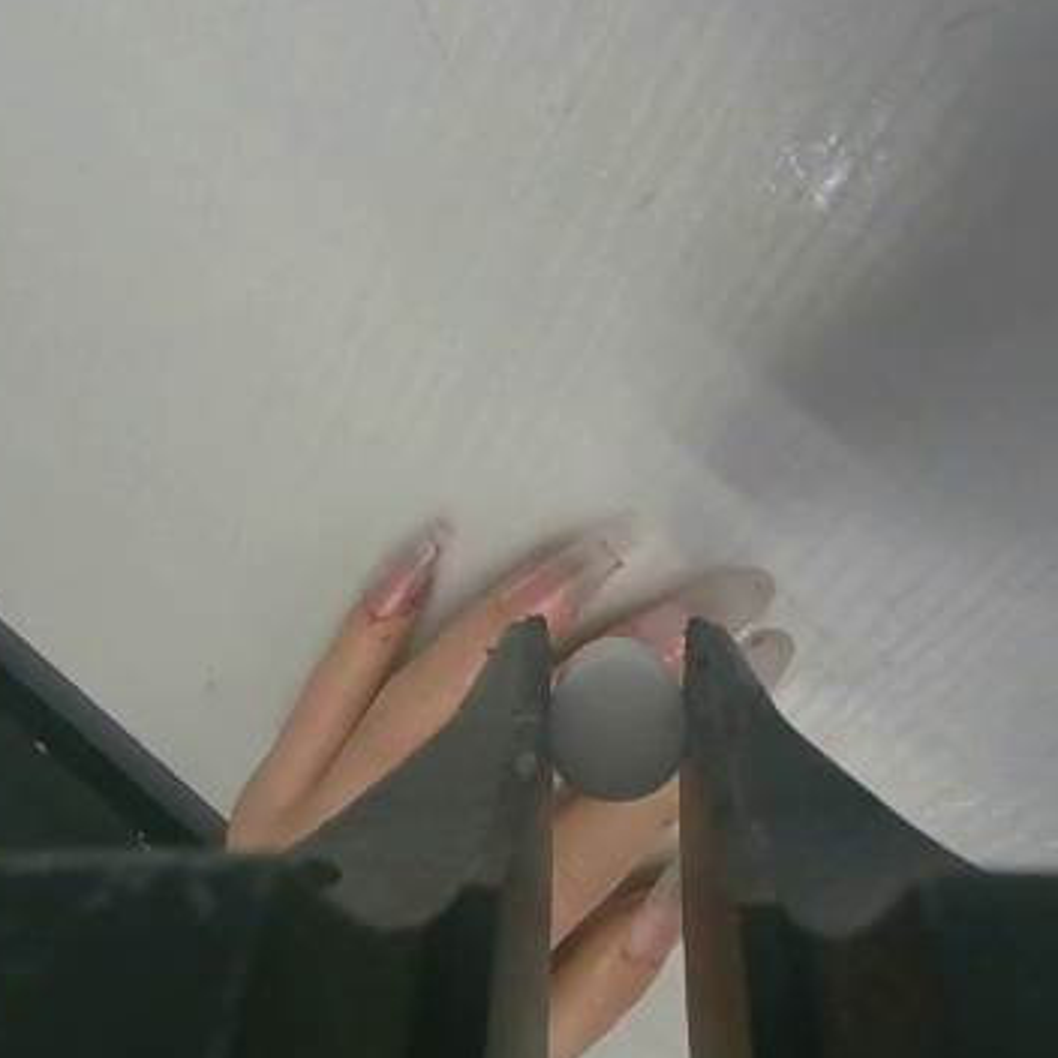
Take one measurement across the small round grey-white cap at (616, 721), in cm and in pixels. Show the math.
True size ≈ 1.8 cm
Edges: (616, 638), (616, 801)
Size in the image = 801 - 638 = 163 px
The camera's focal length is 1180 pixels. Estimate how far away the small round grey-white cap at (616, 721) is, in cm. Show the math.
Depth = focal length * true size / size in the image = 1180 * 1.8 / 163 = 13.0 cm
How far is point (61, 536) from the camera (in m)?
0.263
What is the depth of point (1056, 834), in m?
0.174
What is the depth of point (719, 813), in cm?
8.7
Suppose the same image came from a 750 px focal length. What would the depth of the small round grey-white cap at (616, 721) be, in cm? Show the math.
Depth = focal length * true size / size in the image = 750 * 1.8 / 163 = 8.3 cm
